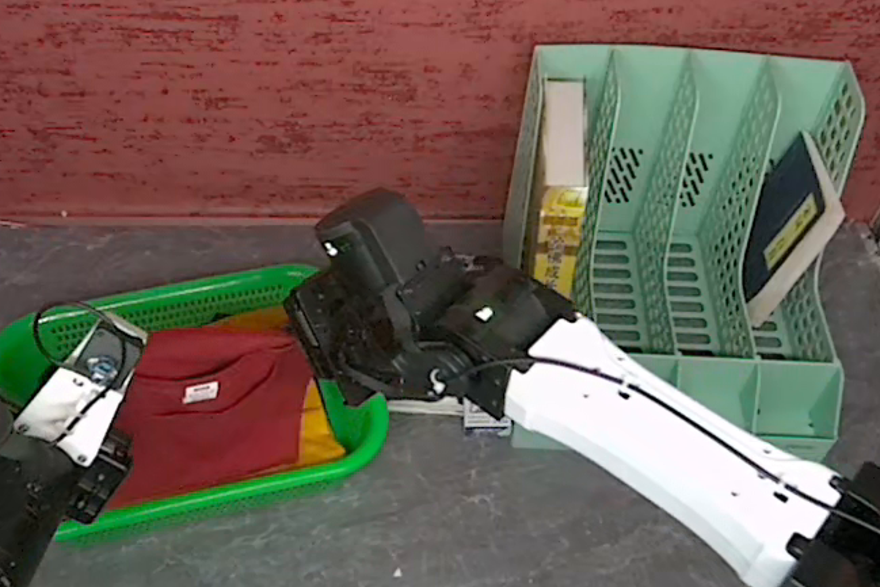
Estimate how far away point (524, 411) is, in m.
0.58
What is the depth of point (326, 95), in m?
1.11
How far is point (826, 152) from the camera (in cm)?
104.3
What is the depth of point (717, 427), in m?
0.54
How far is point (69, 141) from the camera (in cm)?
117.7
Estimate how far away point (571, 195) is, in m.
0.89
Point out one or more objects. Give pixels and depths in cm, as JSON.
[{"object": "dark blue book in organizer", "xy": [796, 210], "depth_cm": 104.7}]
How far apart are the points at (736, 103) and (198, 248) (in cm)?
64.4
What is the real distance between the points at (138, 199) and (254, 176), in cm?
15.4
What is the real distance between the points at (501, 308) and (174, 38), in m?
0.63
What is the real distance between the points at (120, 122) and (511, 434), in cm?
58.2
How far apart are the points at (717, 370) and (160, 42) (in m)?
0.68
